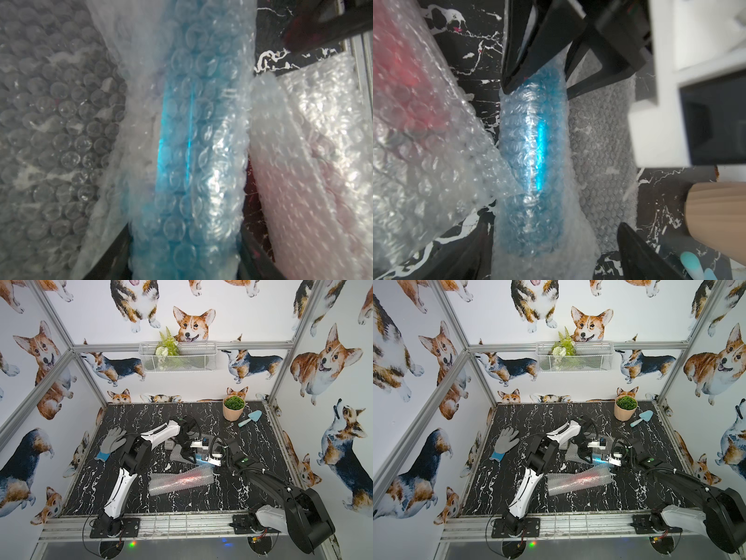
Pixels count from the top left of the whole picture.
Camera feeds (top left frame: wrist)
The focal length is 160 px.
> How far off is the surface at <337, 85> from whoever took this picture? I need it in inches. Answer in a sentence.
From where the picture was taken, the surface at <337, 85> is about 3 inches away.
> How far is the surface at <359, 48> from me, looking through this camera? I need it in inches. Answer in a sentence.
The distance from the camera to the surface at <359, 48> is 8 inches.
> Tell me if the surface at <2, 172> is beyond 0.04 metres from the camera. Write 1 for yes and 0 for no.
1
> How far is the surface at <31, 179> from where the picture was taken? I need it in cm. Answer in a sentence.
The estimated depth of the surface at <31, 179> from the camera is 9 centimetres.
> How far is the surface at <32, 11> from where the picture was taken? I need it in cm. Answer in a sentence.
The camera sees the surface at <32, 11> at a depth of 9 centimetres.
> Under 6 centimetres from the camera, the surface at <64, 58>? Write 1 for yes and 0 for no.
0
